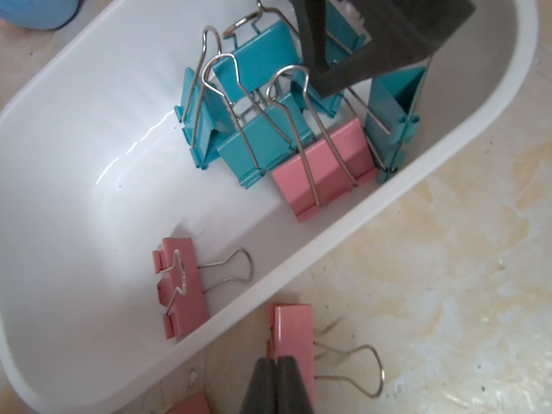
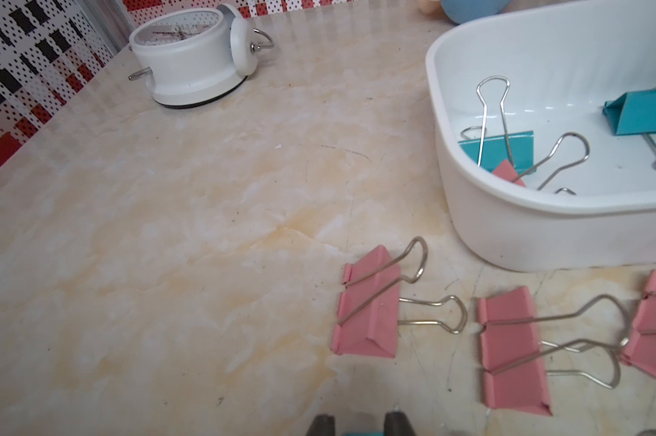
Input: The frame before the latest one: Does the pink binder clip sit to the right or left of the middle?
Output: left
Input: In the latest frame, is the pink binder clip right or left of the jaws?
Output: right
